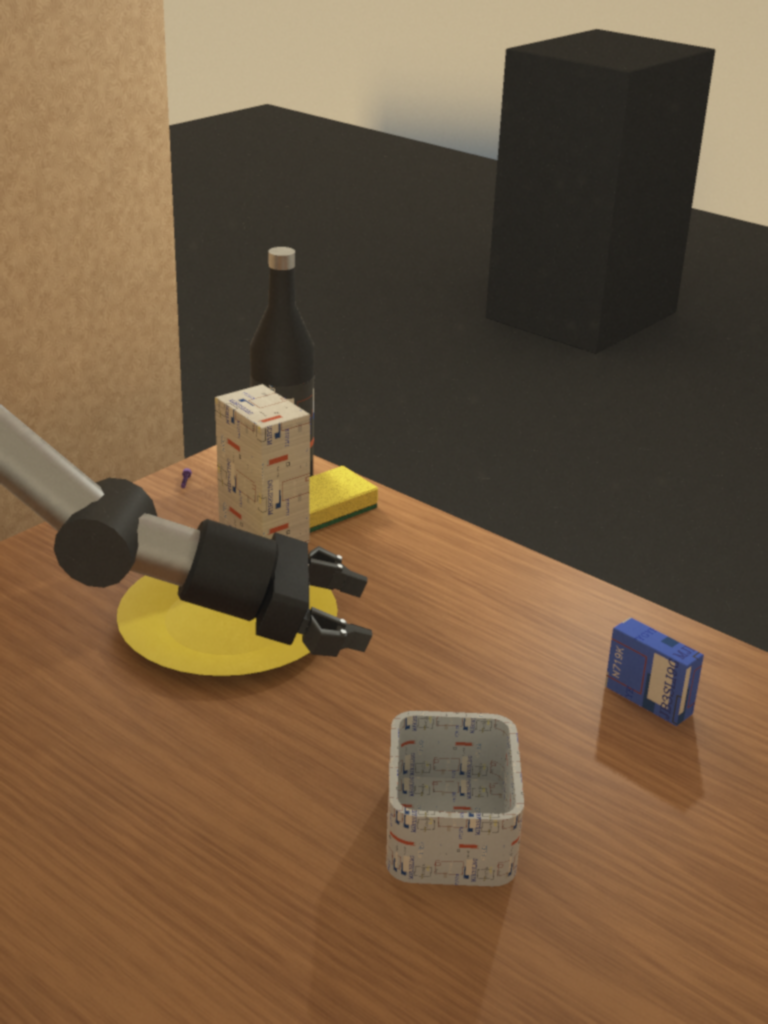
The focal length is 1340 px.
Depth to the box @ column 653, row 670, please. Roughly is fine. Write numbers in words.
one hundred twenty-eight centimetres

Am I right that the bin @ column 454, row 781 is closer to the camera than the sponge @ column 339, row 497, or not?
yes

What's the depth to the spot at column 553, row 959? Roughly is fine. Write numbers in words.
one hundred three centimetres

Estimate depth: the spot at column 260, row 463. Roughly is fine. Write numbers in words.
one hundred forty-six centimetres

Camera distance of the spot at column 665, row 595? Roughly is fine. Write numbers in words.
three hundred eighteen centimetres

